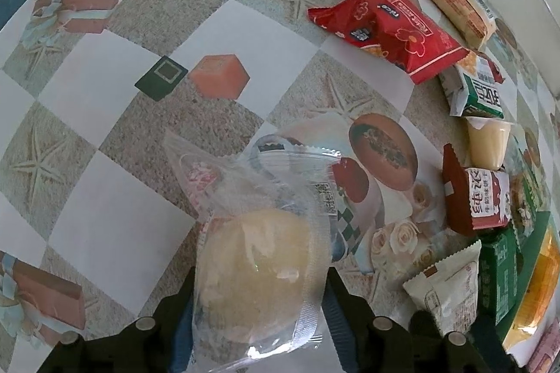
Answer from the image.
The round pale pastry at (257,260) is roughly 43 millimeters across.
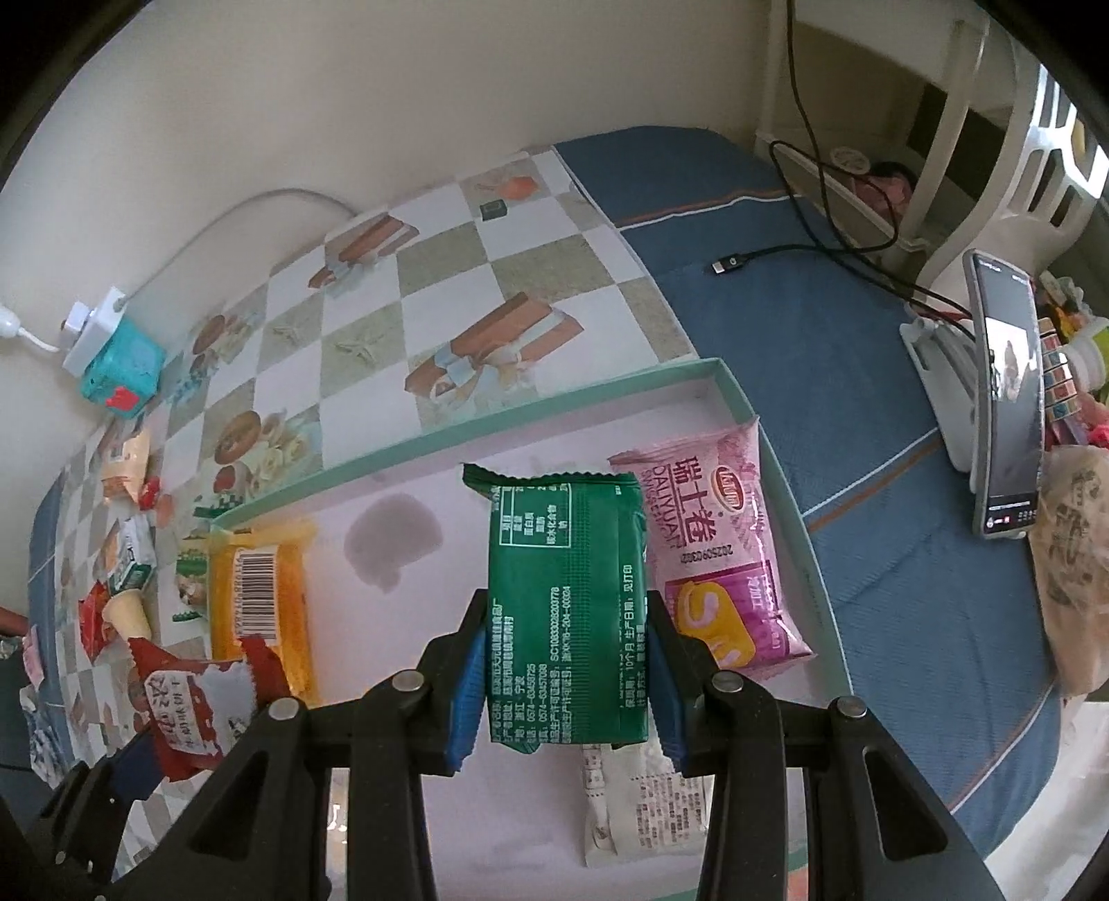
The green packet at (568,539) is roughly 39 millimeters across.
